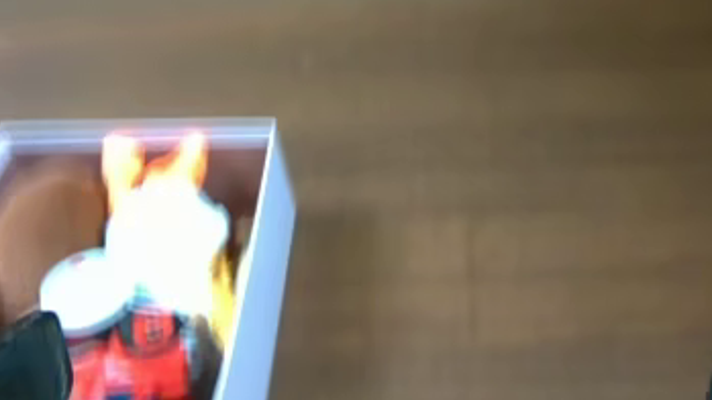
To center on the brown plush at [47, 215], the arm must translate left.
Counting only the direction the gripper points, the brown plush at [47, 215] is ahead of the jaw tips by 10.5 inches.
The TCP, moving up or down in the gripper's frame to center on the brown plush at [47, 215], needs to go 6.3 inches down.
